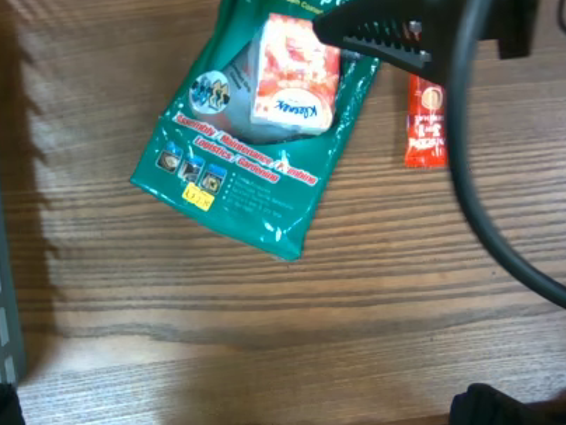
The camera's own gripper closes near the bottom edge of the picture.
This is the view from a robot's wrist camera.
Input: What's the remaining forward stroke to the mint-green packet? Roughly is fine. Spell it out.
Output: twenty-five centimetres
